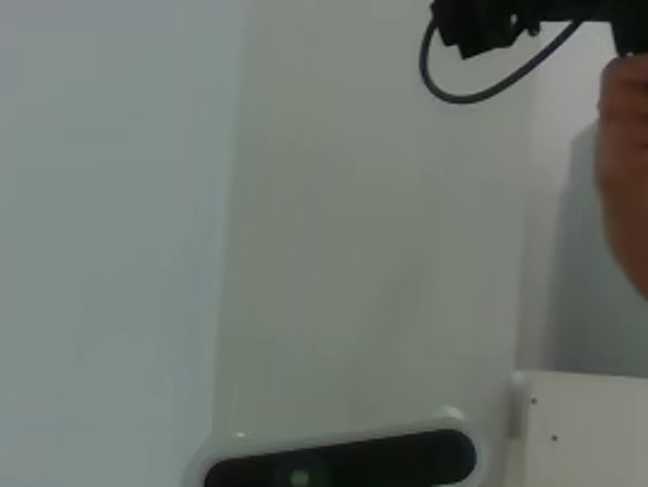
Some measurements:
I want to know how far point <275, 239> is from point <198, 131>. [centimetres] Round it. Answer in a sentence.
The segment joining point <275, 239> and point <198, 131> has a length of 89 cm.
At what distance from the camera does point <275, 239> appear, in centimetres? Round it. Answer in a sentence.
Point <275, 239> lies at roughly 178 cm from the camera.
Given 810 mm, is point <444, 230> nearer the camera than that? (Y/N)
N
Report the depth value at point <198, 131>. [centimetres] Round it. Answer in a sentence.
The distance from the camera to point <198, 131> is 88 cm.
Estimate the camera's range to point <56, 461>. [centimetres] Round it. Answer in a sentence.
Seen from the camera, point <56, 461> lies at a depth of 84 cm.
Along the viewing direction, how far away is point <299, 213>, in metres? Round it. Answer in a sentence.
The z-distance from the camera to point <299, 213> is 1.78 m.
